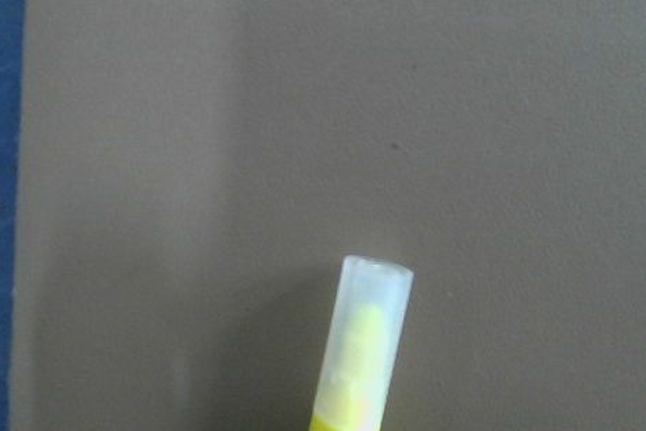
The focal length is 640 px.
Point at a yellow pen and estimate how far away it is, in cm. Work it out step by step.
Position in the image: (374, 287)
Edge pixels: (322, 371), (388, 385)
Span in the image = √((388 − 322)² + (385 − 371)²) = 67 px
Physical span ≈ 1.5 cm
Depth = focal length × physical span / span in the image = 640 × 1.5 / 67 = 14.3 cm
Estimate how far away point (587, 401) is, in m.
0.153
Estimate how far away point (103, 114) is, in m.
0.152
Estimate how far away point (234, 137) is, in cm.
15.2
